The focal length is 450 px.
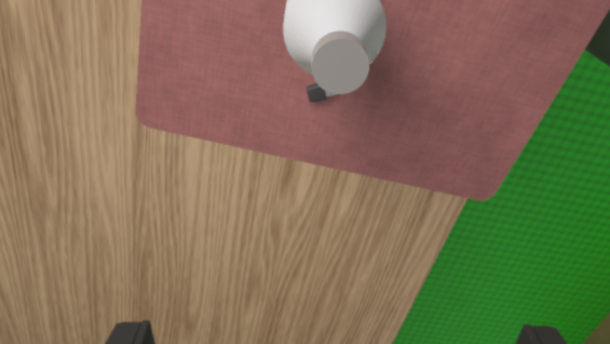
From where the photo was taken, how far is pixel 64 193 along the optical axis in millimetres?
537

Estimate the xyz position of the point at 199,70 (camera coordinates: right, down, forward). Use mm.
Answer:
(-104, -100, 451)

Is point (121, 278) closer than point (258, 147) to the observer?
No

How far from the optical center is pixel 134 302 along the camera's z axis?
64.5 cm

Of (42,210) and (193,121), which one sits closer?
(193,121)

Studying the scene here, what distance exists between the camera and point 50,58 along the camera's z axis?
0.446 m

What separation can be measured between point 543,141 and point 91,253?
141.1 cm

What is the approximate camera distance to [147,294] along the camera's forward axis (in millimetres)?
636

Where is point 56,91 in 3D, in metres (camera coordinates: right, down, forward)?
(-0.251, -0.081, 0.465)

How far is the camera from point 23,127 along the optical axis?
0.488 meters

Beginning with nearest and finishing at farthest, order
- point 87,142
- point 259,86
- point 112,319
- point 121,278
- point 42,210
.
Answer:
1. point 259,86
2. point 87,142
3. point 42,210
4. point 121,278
5. point 112,319

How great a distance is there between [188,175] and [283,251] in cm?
15.9

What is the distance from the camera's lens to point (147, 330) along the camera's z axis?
0.105 metres

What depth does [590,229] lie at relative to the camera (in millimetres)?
1710

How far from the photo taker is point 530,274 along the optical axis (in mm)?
1846

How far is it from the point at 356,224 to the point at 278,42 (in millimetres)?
245

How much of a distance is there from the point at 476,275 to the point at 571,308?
19.98 inches
